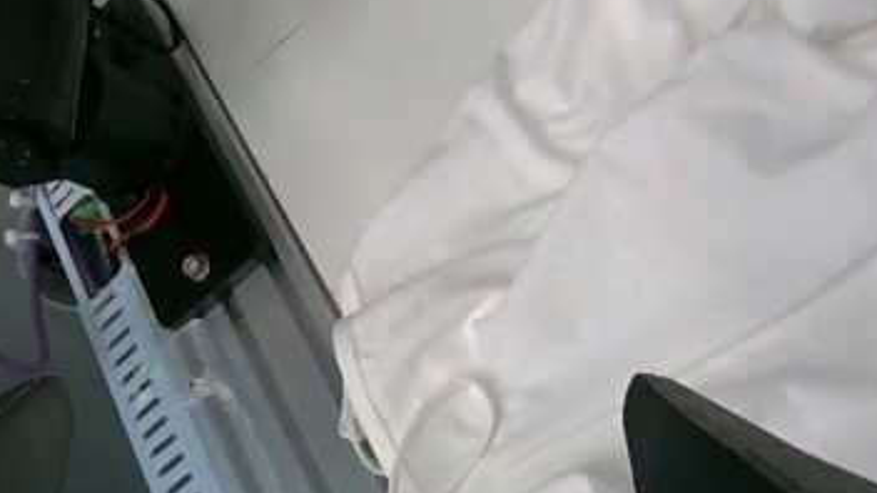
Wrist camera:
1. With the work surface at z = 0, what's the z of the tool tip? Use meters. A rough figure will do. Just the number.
0.23
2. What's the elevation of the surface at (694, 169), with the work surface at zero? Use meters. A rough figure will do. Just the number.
0.02
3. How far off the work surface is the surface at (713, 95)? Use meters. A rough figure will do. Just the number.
0.03
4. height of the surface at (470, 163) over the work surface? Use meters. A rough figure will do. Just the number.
0.00
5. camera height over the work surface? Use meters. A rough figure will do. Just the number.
0.35
